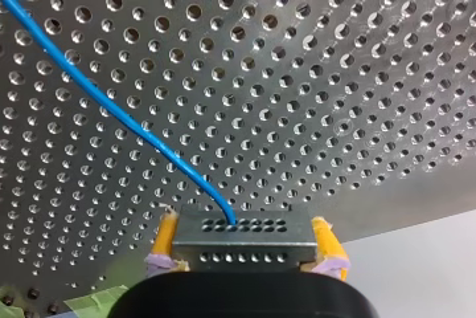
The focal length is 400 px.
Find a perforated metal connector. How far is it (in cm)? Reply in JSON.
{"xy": [266, 244], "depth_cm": 11.3}
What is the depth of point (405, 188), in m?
0.330
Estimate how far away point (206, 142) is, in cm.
29.0
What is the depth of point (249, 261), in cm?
11.6
